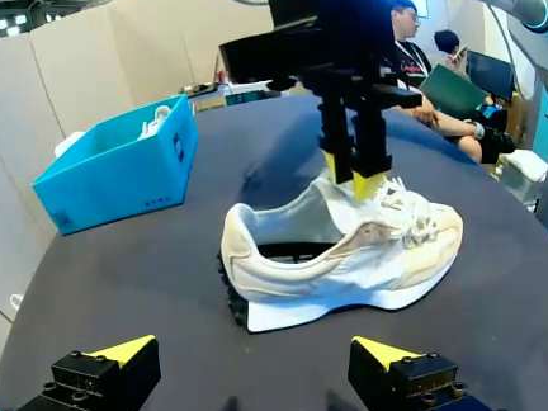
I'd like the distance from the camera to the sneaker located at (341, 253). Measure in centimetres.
21.1
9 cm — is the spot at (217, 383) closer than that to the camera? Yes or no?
No.
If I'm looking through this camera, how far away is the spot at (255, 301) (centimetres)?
24.0
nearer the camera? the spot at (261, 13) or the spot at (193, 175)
spot at (193, 175)
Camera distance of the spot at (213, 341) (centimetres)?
24.7
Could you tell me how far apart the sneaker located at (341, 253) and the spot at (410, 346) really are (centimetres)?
12.8
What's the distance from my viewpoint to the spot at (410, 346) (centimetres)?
21.4
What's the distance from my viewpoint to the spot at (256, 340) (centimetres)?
24.5
